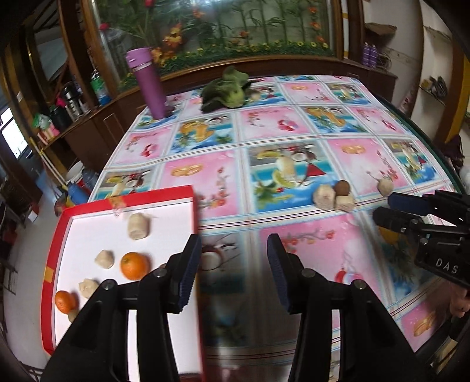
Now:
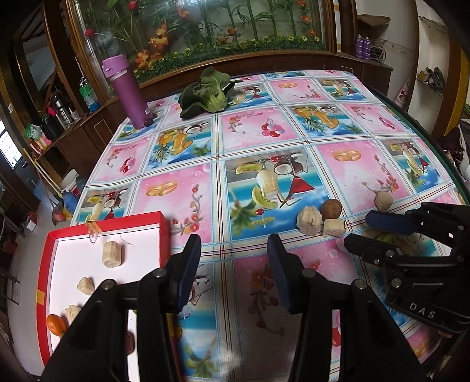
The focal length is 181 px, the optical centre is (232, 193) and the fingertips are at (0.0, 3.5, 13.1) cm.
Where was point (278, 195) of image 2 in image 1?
[295, 177]
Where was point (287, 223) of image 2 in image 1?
[304, 199]
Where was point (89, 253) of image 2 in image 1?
[109, 227]
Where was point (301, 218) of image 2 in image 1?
[317, 193]
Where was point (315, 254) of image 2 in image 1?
[329, 225]
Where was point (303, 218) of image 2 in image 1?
[319, 193]
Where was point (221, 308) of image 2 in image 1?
[248, 274]
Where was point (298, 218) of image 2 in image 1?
[314, 194]
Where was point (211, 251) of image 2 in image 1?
[238, 222]
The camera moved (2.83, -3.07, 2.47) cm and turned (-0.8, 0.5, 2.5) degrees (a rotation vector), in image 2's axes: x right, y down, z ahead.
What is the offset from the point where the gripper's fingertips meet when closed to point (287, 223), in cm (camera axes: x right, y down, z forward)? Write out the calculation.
Match in image 1: (304, 199)
Lens distortion: small
Corrected for the turn = (304, 199) rotated by (0.8, -0.5, -2.5) degrees = (302, 193)
Parallax in y = 193 − 223 = -30 px
Pixels from centre = 193 − 193 = 0 px
Depth = (focal length × move down − pixels from centre × move ahead) / parallax = (181 × (-3.07) − 0 × 2.47) / (-30) = (-555.67 − 0) / (-30) = -555.67 / (-30) = 18.5 cm
Right of the camera ≈ 5.8 cm
Down from the camera ≈ 3.2 cm
From the fingertips = (right, down, depth) − fingertips = (5.8, 3.2, 18.5) − (0.0, 3.5, 13.1) = (5.8, -0.3, 5.4) cm
Would the fingertips close on that exact spot? no
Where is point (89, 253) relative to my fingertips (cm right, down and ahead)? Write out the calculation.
Match in image 1: (109, 227)
Lens distortion: too large to triangulate
Depth by eye ≈ 18.7 cm
Right of the camera ≈ -20.6 cm
Down from the camera ≈ 8.5 cm
From the fingertips = (right, down, depth) − fingertips = (-20.6, 8.5, 18.7) − (0.0, 3.5, 13.1) = (-20.6, 5.0, 5.6) cm
Would the fingertips close on that exact spot? no
